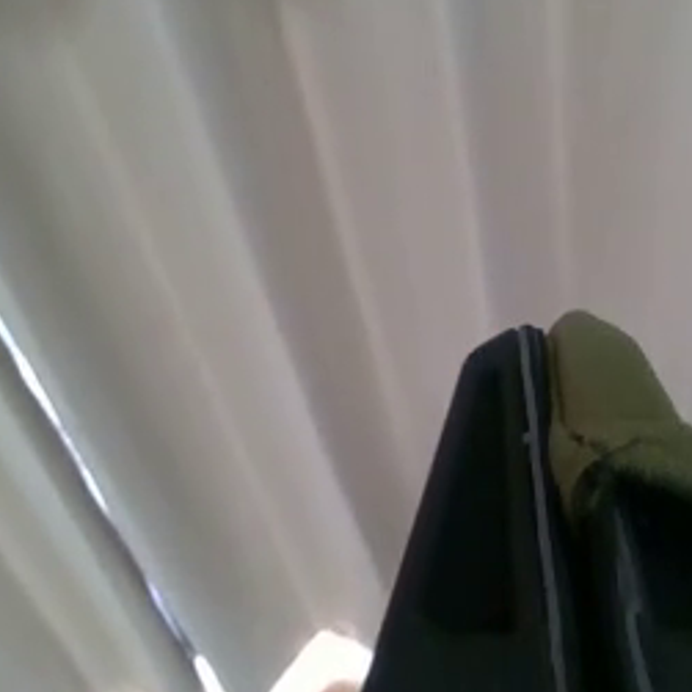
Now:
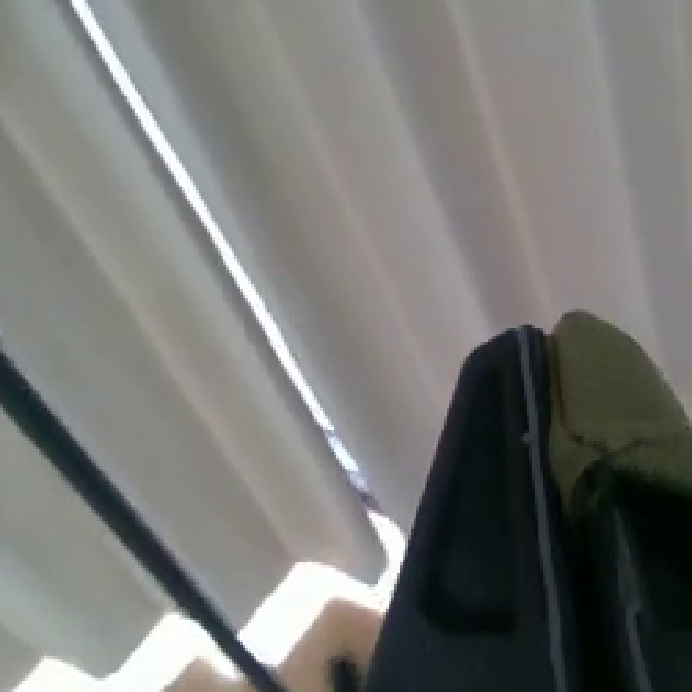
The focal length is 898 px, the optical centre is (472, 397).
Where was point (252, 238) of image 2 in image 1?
[53, 339]
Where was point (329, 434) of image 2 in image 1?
[141, 568]
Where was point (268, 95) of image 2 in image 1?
[83, 185]
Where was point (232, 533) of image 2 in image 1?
[18, 656]
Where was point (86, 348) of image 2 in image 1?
out of view
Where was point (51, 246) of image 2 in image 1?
out of view
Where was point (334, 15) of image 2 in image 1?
[163, 109]
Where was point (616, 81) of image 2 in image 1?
[480, 212]
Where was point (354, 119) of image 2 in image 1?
[182, 222]
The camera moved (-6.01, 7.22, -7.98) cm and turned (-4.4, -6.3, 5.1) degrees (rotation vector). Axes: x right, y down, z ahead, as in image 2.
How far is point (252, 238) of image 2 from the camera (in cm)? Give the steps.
Same point in image 1: (53, 339)
Lens distortion: small
With the camera's turn undone = (53, 339) rotated by (4.4, 6.3, -5.1) degrees = (159, 305)
Parallax in x = 159 − 252 = -93 px
Pixels from centre = 159 − 472 = -313 px
Depth = (focal length × move right − pixels from centre × move ahead) / parallax = (898 × (-6.01) − (-313) × (-7.98)) / (-93) = (-5396.98 − 2497.74) / (-93) = -7894.72 / (-93) = 84.9 cm
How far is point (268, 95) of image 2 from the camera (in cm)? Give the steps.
Same point in image 1: (83, 185)
Lens distortion: small
With the camera's turn undone = (83, 185) rotated by (4.4, 6.3, -5.1) degrees = (169, 152)
Parallax in x = 169 − 268 = -99 px
Pixels from centre = 169 − 472 = -303 px
Depth = (focal length × move right − pixels from centre × move ahead) / parallax = (898 × (-6.01) − (-303) × (-7.98)) / (-99) = (-5396.98 − 2417.94) / (-99) = -7814.92 / (-99) = 78.9 cm
